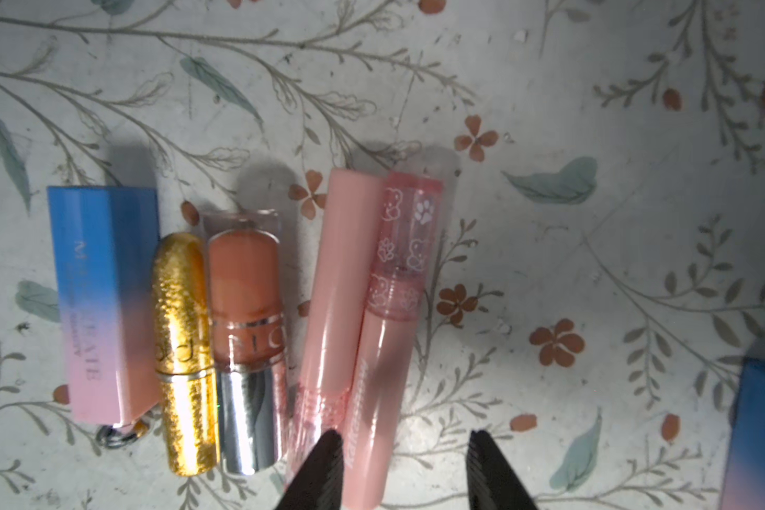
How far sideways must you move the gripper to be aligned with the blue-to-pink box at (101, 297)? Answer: 0.092 metres to the left.
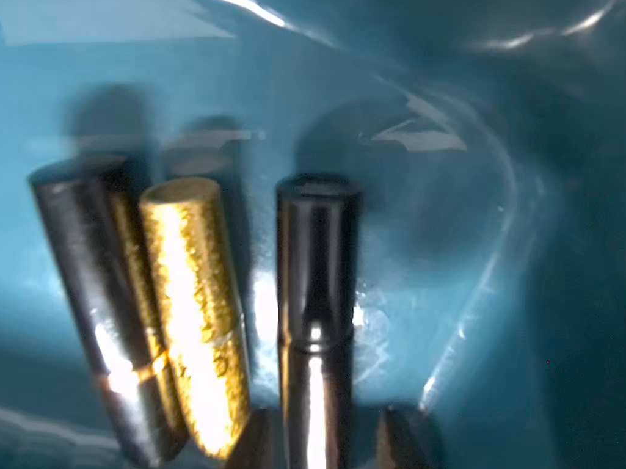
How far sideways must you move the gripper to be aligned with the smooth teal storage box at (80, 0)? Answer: 0.054 metres to the left.
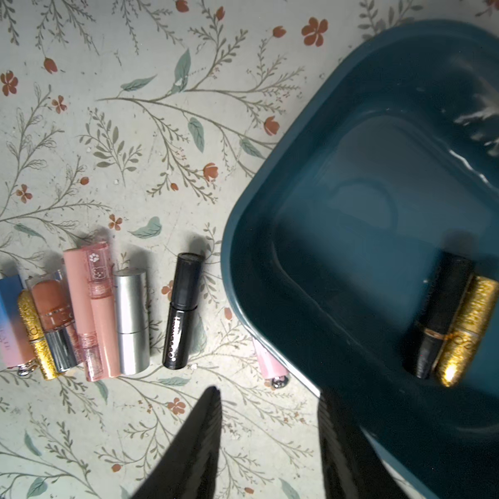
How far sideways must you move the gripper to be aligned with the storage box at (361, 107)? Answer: 0.053 metres to the right.
